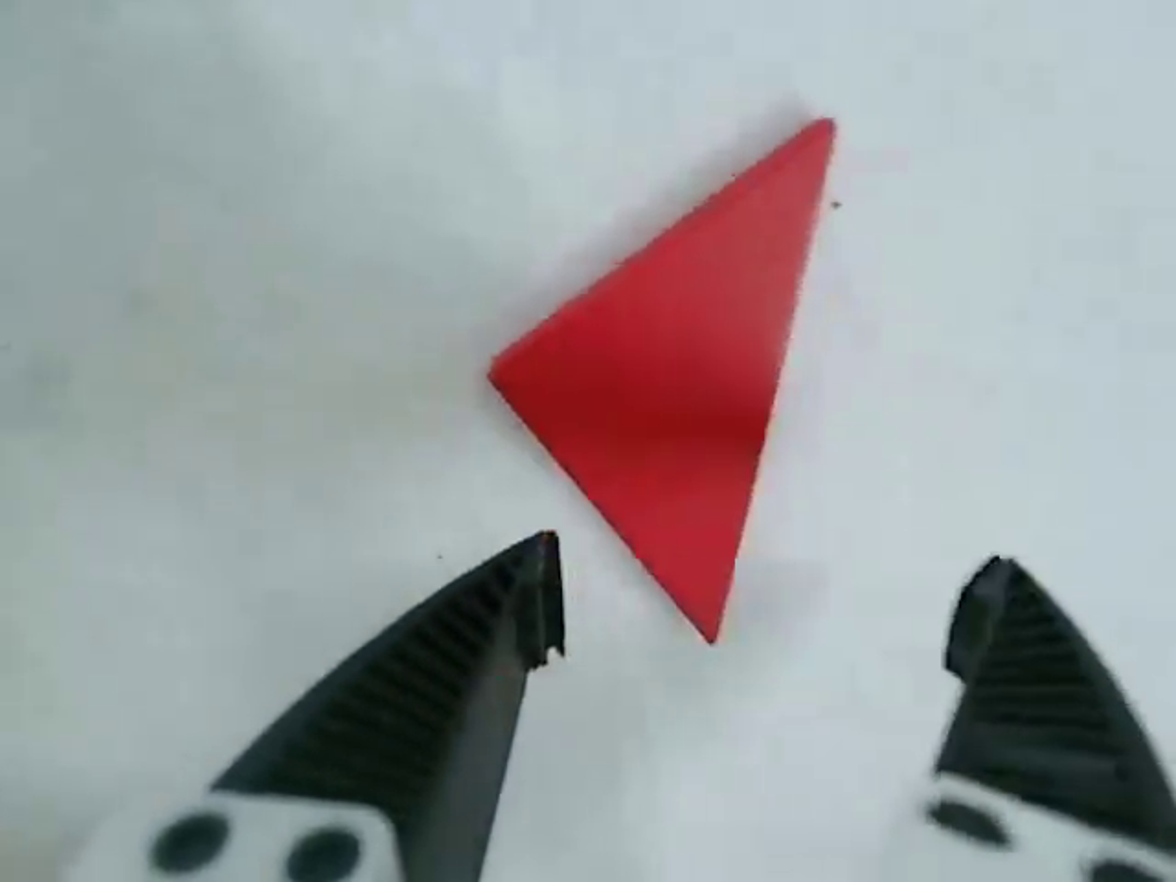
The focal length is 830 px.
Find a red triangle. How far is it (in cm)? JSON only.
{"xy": [677, 394], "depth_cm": 14.3}
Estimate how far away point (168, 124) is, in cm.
13.3
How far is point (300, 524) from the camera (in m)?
0.160
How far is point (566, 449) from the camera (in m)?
0.146
